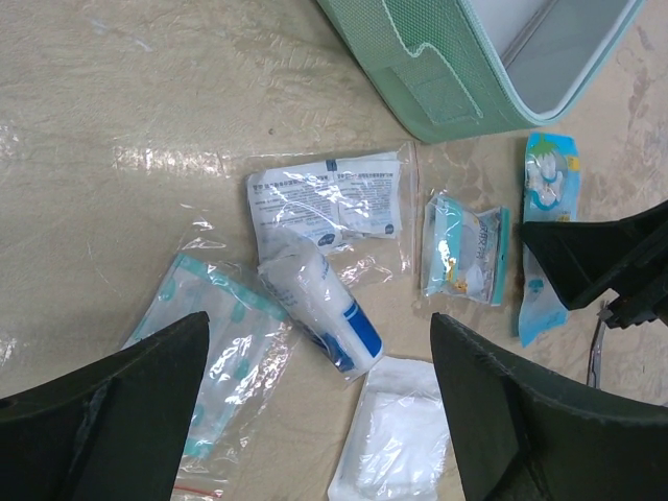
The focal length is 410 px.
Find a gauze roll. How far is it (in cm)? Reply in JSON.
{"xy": [297, 276], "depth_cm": 19.4}
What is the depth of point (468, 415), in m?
0.106
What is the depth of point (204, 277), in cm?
20.1
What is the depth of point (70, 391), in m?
0.079
